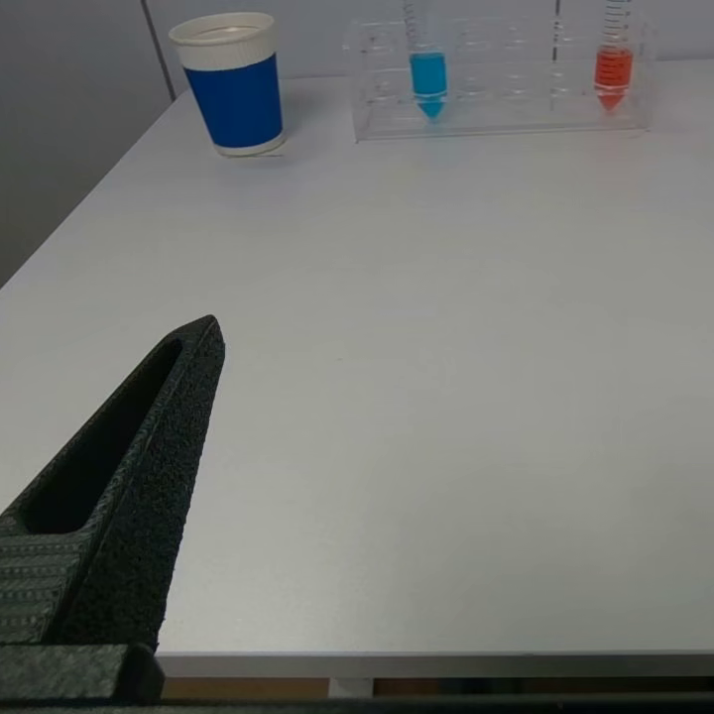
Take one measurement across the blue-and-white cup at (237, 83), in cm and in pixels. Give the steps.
True span: about 6.6 cm
Edge pixels: (191, 88), (278, 80)
Span in the image = sqrt((278 - 191)^2 + (88 - 80)^2) = 87 px
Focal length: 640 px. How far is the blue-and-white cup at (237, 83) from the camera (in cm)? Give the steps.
Depth = focal length * true span / span in the image = 640 * 6.6 / 87 = 48.6 cm
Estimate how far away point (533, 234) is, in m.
0.405
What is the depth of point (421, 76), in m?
0.516
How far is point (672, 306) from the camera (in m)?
0.339
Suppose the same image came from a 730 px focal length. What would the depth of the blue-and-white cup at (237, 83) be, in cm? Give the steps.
Depth = focal length * true span / span in the image = 730 * 6.6 / 87 = 55.4 cm
